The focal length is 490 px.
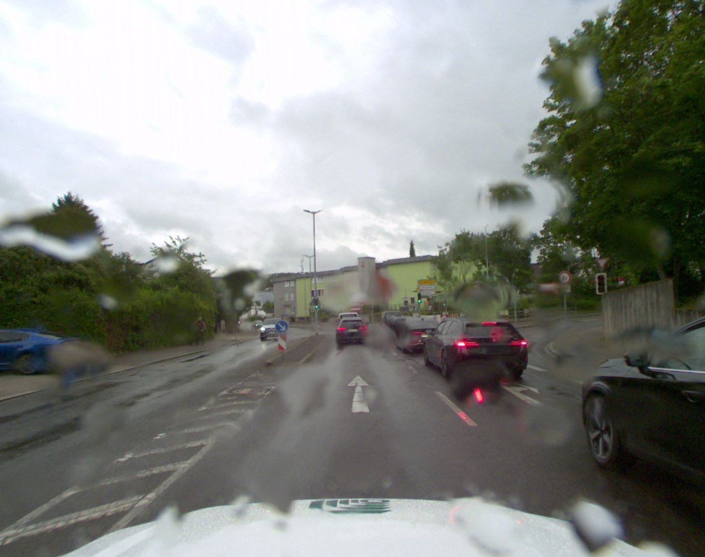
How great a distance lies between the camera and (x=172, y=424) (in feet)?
22.8

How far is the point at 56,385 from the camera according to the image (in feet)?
40.8

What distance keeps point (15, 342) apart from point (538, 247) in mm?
65602

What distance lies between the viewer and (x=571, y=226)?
22.6m

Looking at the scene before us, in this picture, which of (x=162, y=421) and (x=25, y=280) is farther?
(x=25, y=280)

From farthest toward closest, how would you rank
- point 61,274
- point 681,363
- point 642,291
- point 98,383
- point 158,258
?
point 158,258 → point 61,274 → point 642,291 → point 98,383 → point 681,363

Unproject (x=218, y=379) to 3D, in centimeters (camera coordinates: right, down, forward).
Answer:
(-347, 258, 1244)

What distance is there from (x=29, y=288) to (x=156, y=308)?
8770 mm

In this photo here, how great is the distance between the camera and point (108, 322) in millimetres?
20706

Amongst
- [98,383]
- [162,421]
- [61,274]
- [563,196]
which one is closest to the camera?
[162,421]

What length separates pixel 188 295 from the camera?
3265 centimetres

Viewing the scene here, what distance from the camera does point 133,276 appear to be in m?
38.0

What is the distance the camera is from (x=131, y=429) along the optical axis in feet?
22.0

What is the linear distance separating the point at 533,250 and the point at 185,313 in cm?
5101

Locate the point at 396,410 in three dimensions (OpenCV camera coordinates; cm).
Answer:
(69, 207, 762)

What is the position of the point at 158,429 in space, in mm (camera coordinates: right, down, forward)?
(-2722, 2087, 6695)

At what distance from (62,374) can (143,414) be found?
28.7 feet

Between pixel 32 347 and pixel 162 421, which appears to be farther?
pixel 32 347

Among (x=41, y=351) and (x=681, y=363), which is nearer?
(x=681, y=363)

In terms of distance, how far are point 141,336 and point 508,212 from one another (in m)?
55.7

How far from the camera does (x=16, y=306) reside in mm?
16842

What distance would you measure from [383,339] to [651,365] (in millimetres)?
25929

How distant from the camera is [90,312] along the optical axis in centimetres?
1872
